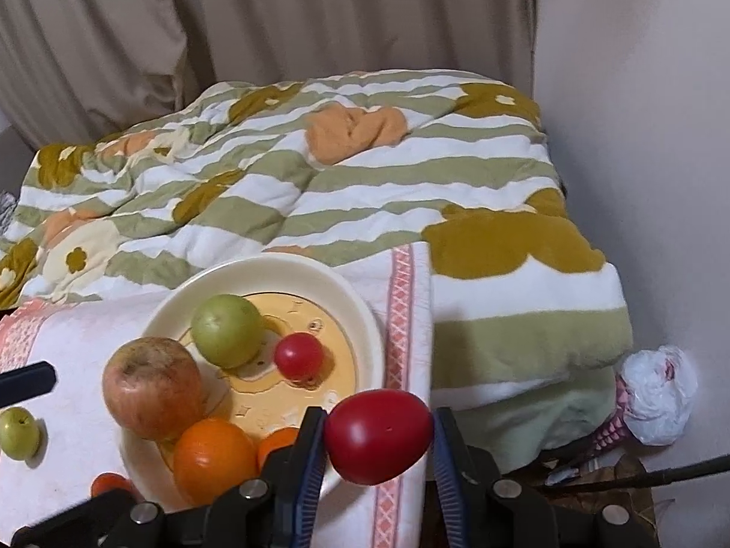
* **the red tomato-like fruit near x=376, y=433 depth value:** 4.0 inches
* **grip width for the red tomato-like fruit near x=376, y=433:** 1.3 inches
